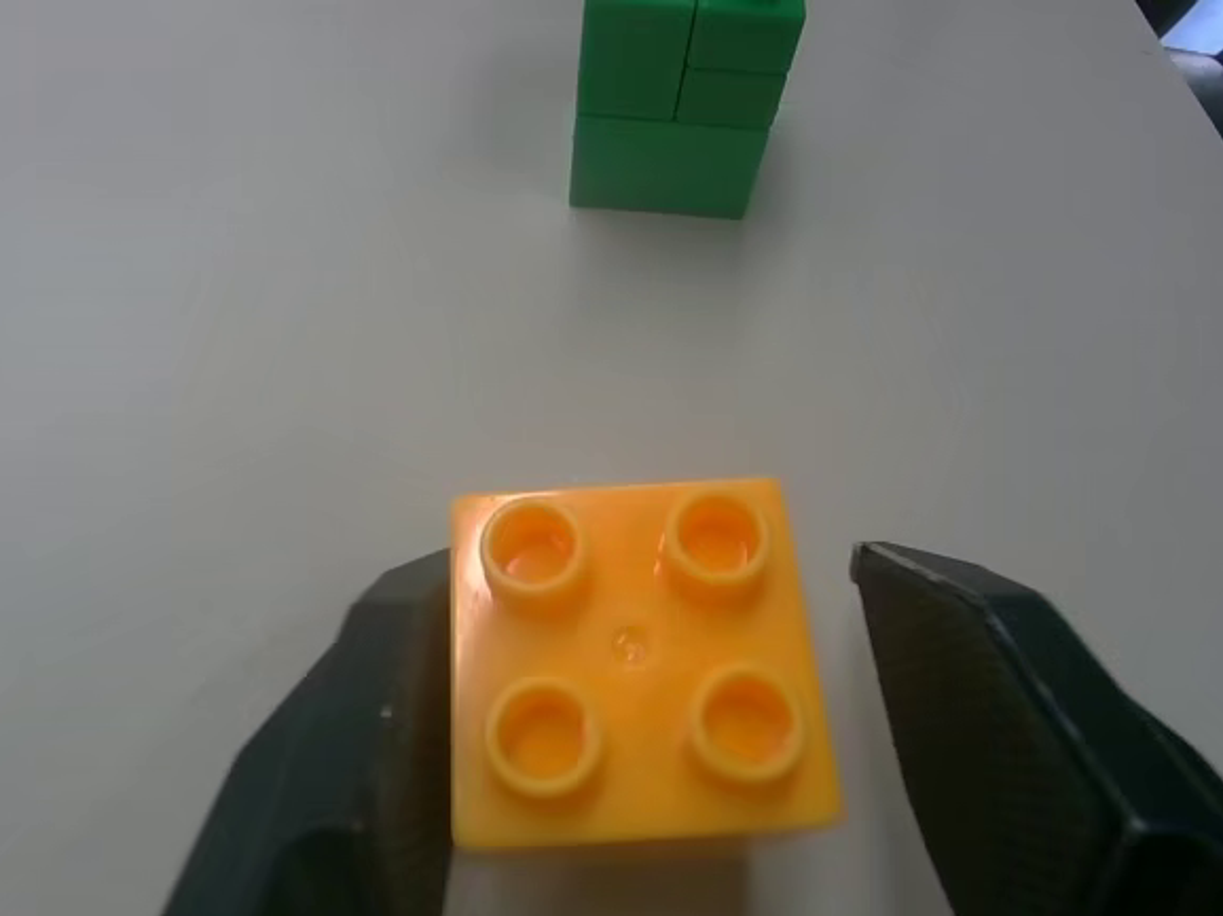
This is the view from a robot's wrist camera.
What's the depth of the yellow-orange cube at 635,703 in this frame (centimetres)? That's 8 centimetres.
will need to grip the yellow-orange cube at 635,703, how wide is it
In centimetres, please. I'd put it at 3 centimetres.
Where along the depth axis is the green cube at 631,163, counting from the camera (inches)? 5 inches, roughly.
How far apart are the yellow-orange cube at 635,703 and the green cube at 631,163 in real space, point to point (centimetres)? Around 10 centimetres.
